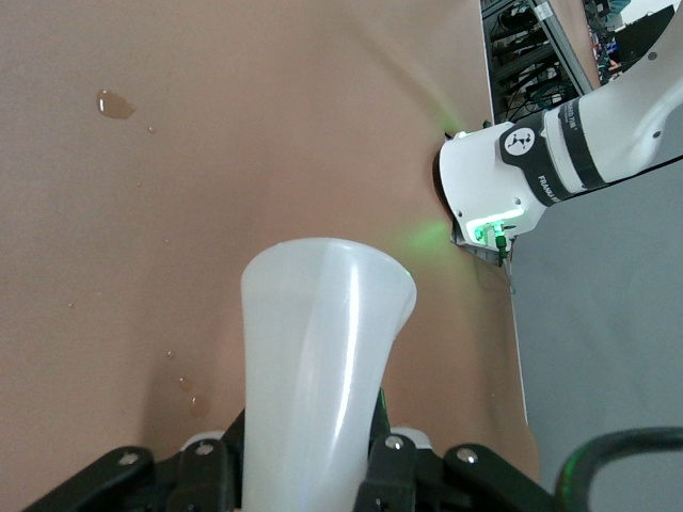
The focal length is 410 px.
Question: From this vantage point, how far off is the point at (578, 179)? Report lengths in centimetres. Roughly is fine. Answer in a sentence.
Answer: The point at (578, 179) appears at a camera distance of 49 centimetres.

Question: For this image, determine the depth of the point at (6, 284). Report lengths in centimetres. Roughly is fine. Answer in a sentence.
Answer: Looking through the camera, the point at (6, 284) is about 21 centimetres away.

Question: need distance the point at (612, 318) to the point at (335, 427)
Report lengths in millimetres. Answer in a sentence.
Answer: A string stretched from the point at (612, 318) to the point at (335, 427) would measure 1192 millimetres.

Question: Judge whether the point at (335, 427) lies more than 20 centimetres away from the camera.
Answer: no

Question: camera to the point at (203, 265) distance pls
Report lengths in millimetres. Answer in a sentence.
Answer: In camera coordinates, the point at (203, 265) has a depth of 294 millimetres.

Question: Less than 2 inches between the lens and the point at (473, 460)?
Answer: no

